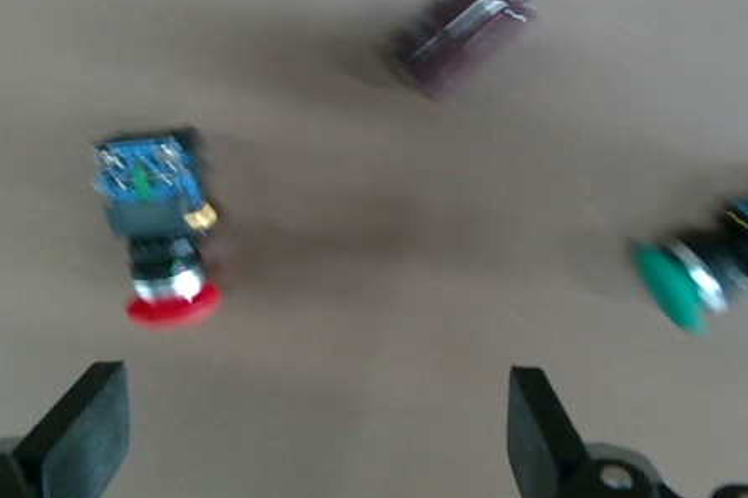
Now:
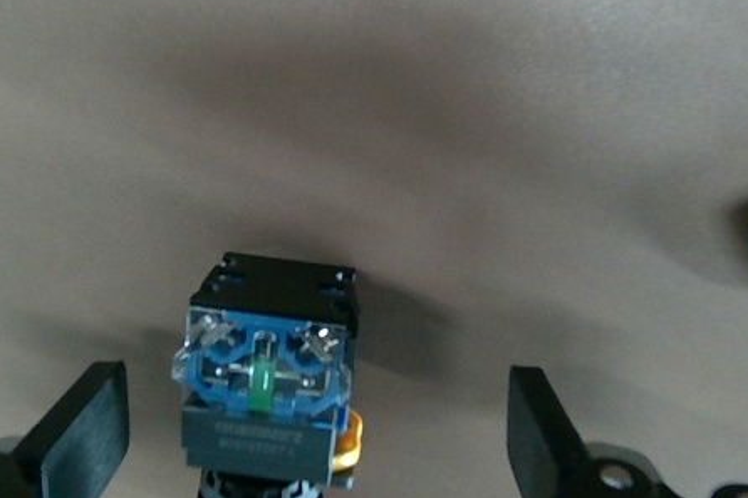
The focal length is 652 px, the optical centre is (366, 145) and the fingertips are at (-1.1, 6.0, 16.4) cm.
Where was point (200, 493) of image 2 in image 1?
[129, 260]
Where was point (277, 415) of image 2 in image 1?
[154, 200]
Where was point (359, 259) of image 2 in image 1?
[193, 121]
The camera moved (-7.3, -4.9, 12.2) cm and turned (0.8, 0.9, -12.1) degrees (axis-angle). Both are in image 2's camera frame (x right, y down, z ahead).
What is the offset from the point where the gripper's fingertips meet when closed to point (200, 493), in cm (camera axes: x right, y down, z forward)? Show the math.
In image 1: (129, 260)
Lens distortion: small
Corrected for the turn = (129, 260) rotated by (-0.8, -0.9, 12.1) degrees = (97, 216)
Disparity in y = 216 - 493 = -277 px
Pixels from centre = 216 - 145 = 71 px
Depth = (focal length * move down - pixels from centre * move ahead) / disparity = (652 * (-4.9) - 71 * 12.2) / (-277) = (-3194.8 - 866.2) / (-277) = -4061 / (-277) = 14.7 cm
Right of the camera ~ -3.8 cm
Down from the camera ~ 8.0 cm
Offset = (right, down, depth) - fingertips = (-3.8, 8.0, 14.7) - (-1.1, 6.0, 16.4) = (-2.7, 2.0, -1.7) cm
If I closed now, would that point be between the fingertips? maybe
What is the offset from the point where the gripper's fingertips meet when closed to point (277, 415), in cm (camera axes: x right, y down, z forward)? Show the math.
In image 1: (154, 200)
Lens distortion: small
Corrected for the turn = (154, 200) rotated by (-0.8, -0.9, 12.1) degrees = (135, 162)
Disparity in y = 162 - 415 = -253 px
Pixels from centre = 162 - 145 = 17 px
Depth = (focal length * move down - pixels from centre * move ahead) / disparity = (652 * (-4.9) - 17 * 12.2) / (-253) = (-3194.8 - 207.4) / (-253) = -3402.2 / (-253) = 13.4 cm
Right of the camera = (x - centre x) * depth / focal length = (277 - 366) * 13.4 / 652 = -1.8 cm
Down from the camera = (y - centre y) * depth / focal length = (415 - 145) * 13.4 / 652 = 5.5 cm
Offset = (right, down, depth) - fingertips = (-1.8, 5.5, 13.4) - (-1.1, 6.0, 16.4) = (-0.7, -0.5, -3.0) cm
If I closed now, would that point be between the fingertips? maybe
